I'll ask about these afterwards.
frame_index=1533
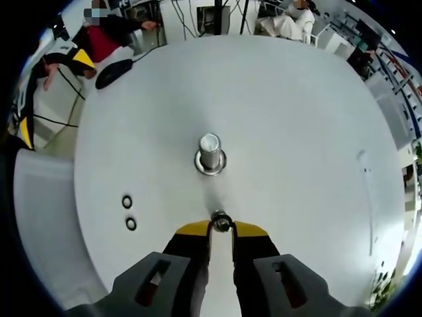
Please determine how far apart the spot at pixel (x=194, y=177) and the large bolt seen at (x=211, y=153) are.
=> 68 millimeters.
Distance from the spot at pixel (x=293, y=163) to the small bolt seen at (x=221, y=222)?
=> 131 millimeters.
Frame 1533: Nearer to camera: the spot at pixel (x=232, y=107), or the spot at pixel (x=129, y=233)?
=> The spot at pixel (x=129, y=233).
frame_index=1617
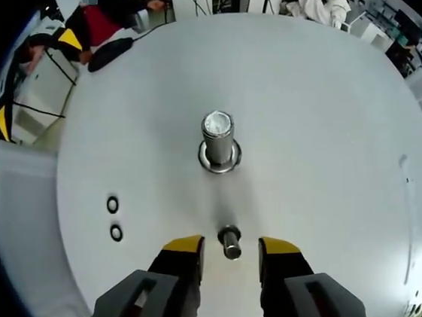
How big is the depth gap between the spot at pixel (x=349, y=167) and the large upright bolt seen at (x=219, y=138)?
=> 50 millimeters.
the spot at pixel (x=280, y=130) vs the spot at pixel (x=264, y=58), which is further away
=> The spot at pixel (x=264, y=58).
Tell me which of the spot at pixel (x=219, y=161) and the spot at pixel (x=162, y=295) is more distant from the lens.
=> The spot at pixel (x=219, y=161).
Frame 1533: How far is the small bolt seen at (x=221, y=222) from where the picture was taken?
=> 119 millimeters.
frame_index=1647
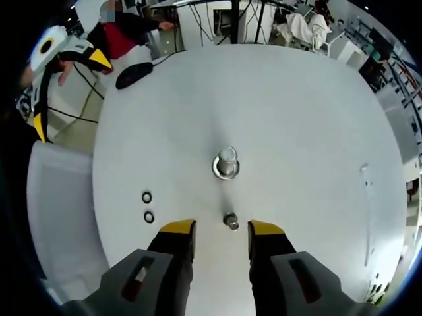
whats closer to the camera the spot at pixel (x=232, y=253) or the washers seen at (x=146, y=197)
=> The spot at pixel (x=232, y=253).
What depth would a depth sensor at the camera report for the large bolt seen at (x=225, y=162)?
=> 138 millimeters.
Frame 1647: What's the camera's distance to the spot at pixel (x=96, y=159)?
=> 211 millimeters.
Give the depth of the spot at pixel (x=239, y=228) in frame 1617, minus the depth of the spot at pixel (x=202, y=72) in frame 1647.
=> -131 millimeters.
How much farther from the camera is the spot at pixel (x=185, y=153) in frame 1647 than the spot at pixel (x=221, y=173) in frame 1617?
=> 76 millimeters.
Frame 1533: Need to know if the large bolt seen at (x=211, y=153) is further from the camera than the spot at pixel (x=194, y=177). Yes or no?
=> No.
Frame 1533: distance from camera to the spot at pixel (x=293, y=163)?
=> 178 millimeters.
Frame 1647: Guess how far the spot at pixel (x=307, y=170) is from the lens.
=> 196 millimeters.
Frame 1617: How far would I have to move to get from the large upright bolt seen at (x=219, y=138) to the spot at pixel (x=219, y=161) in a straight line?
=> 39 millimeters.
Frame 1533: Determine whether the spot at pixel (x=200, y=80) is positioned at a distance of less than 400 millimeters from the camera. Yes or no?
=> Yes.
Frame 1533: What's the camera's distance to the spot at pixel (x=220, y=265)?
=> 138 millimeters.
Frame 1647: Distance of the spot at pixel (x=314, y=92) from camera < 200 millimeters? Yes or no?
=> No.
